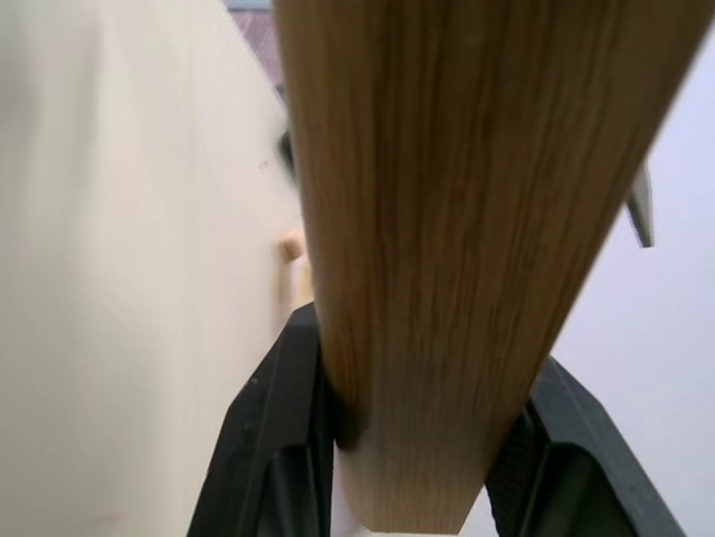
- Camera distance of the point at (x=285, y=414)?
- 59mm or so.
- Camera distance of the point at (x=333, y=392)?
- 67mm or so.
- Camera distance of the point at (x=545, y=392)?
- 64mm or so.
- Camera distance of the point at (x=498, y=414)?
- 63mm or so.
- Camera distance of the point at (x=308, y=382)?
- 63mm or so.
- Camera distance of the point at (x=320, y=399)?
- 63mm or so.
